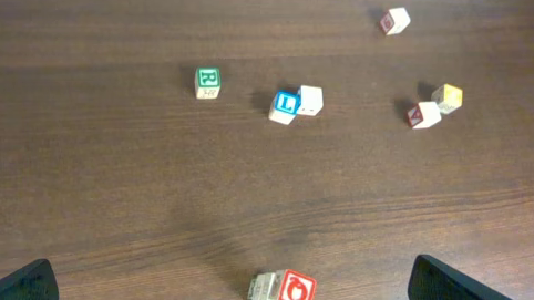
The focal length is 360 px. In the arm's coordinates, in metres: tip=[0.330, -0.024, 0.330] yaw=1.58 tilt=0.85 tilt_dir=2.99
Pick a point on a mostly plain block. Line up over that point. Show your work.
Mostly plain block: pixel (310, 100)
Where the gripper would land: (180, 289)
Error right in the image ~ 0.161 m
Error up in the image ~ 0.247 m
Image right, in the arm's axes = (cos(yaw), sin(yaw)) = (cos(1.58), sin(1.58)) = (-0.009, 1.000)
Image up, in the arm's axes = (-sin(yaw), cos(yaw)) = (-1.000, -0.009)
Move = error right * image right + error up * image up = 0.161 * (-0.009, 1.000) + 0.247 * (-1.000, -0.009) = (-0.248, 0.159) m
New position = tip + move = (0.330, -0.024) + (-0.248, 0.159) = (0.082, 0.135) m
Length of the move = sqrt((-0.248)**2 + 0.159**2) = 0.295 m
Lined up already (within 0.02 m)? 0.295 >= 0.02, so no
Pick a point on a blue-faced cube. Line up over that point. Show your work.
Blue-faced cube: pixel (285, 104)
Where the gripper would land: (180, 289)
Error right in the image ~ 0.124 m
Error up in the image ~ 0.235 m
Image right, in the arm's axes = (cos(yaw), sin(yaw)) = (cos(1.58), sin(1.58)) = (-0.009, 1.000)
Image up, in the arm's axes = (-sin(yaw), cos(yaw)) = (-1.000, -0.009)
Move = error right * image right + error up * image up = 0.124 * (-0.009, 1.000) + 0.235 * (-1.000, -0.009) = (-0.236, 0.122) m
New position = tip + move = (0.330, -0.024) + (-0.236, 0.122) = (0.094, 0.098) m
Length of the move = sqrt((-0.236)**2 + 0.122**2) = 0.266 m
Lined up already (within 0.02 m)? 0.266 >= 0.02, so no
